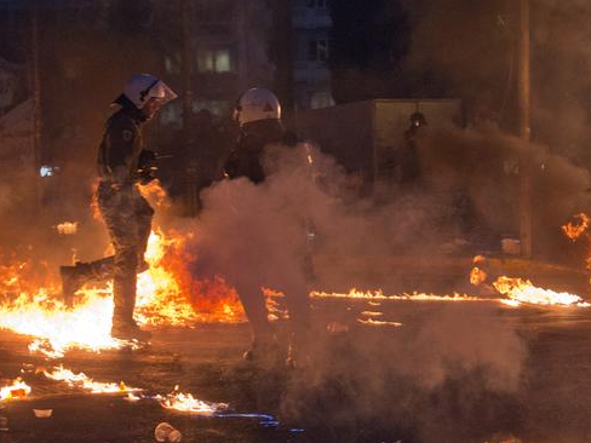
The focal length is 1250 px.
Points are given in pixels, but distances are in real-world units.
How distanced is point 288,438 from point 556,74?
1785 cm

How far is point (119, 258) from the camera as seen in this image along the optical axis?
9.33 metres

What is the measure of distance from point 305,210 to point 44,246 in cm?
1087

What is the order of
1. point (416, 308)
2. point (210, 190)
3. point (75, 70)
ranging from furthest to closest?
point (75, 70) → point (416, 308) → point (210, 190)

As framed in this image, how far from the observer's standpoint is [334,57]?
40.0 meters

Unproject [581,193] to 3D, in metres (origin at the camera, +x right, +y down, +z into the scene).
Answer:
(4.57, -0.45, 20.07)

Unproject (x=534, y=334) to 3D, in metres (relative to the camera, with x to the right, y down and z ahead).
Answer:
(1.88, 0.89, 9.86)

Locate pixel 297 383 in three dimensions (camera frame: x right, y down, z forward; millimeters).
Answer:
(11, 954, 7397)

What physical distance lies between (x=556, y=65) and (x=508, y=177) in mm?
2478

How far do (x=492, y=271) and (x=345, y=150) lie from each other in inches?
440

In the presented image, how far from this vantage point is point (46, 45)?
42.5 m

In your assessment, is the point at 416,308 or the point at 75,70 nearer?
the point at 416,308

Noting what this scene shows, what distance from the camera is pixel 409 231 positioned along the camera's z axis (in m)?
20.0

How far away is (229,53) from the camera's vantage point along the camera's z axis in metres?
65.4

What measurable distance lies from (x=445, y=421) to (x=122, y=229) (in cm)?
364

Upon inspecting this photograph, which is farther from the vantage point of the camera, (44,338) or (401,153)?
(401,153)

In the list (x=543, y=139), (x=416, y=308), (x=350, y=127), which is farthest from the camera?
(x=350, y=127)

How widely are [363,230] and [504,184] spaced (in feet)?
25.8

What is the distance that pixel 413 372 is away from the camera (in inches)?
299

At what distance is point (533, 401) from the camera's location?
275 inches

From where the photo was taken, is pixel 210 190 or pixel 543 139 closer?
pixel 210 190

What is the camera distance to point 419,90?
106ft

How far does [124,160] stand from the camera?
29.8 ft
